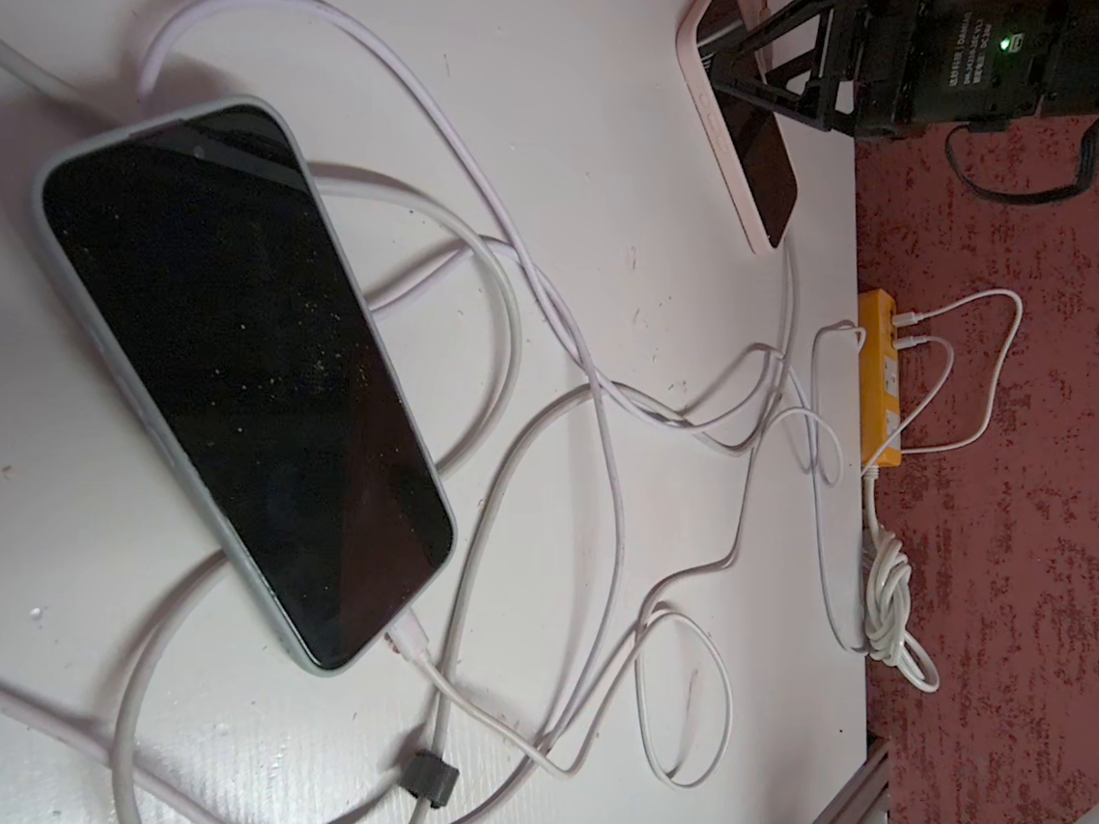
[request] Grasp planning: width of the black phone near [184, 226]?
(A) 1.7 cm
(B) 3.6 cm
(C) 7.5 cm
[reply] (C) 7.5 cm
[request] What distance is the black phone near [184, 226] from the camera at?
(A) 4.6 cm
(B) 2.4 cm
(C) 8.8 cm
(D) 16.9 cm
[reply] (D) 16.9 cm
